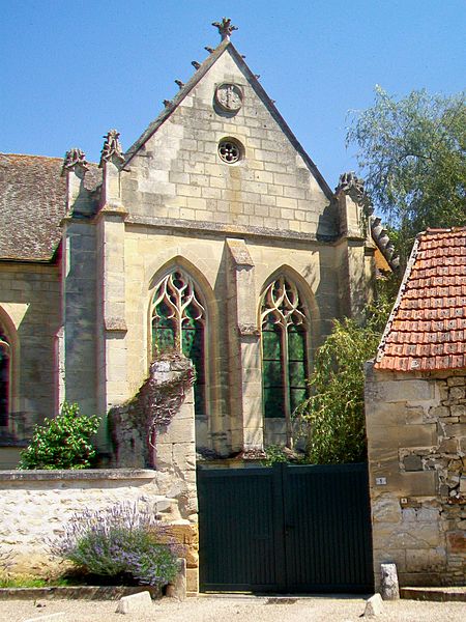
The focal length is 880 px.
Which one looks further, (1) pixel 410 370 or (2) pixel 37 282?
(2) pixel 37 282

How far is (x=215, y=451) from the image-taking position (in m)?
19.0

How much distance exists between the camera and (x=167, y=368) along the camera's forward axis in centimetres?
1295

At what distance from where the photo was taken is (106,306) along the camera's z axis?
18.4 meters

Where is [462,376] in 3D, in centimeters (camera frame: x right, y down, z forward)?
(307, 88, 1181)

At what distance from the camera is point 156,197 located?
19.8m

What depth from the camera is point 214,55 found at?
2116cm

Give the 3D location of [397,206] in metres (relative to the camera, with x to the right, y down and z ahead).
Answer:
(4.06, -2.57, 21.83)

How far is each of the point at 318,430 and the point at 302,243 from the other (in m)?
6.26

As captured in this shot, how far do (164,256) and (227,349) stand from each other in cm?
250

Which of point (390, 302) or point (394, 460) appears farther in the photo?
point (390, 302)

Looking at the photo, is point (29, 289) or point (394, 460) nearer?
point (394, 460)

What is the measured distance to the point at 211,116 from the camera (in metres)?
20.8

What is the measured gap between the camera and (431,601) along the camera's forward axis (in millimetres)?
10906

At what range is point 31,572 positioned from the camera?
11.8 metres

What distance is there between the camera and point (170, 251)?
1962cm

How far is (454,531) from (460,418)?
147 cm

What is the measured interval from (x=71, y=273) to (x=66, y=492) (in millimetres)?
7778

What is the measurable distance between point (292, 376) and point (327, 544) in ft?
25.9

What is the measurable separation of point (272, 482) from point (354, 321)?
25.9ft

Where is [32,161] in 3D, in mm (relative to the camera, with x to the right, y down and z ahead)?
(-5767, -4306, 25391)
